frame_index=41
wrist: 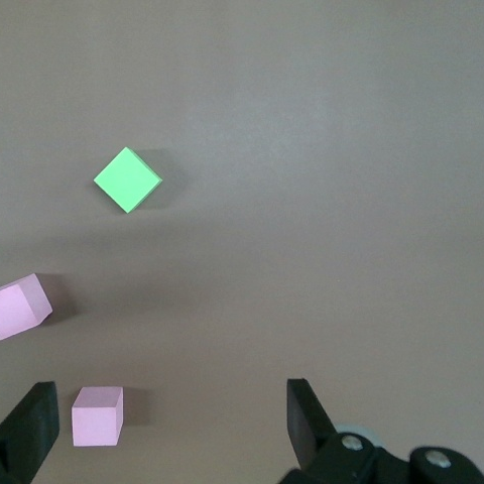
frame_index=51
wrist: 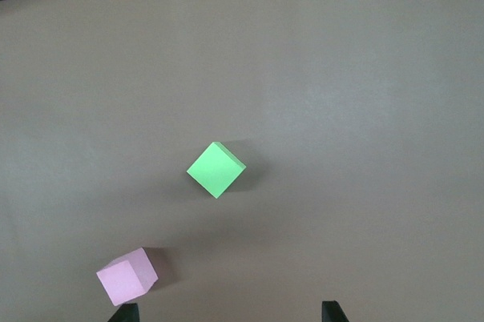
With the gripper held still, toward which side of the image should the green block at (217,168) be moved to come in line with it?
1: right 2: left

1: right

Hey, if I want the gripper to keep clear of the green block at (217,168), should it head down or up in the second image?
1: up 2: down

2: down

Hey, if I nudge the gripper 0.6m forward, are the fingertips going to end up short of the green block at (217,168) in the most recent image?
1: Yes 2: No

2: No

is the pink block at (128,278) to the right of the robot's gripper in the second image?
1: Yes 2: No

2: No

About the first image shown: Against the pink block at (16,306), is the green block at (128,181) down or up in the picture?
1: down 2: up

2: up

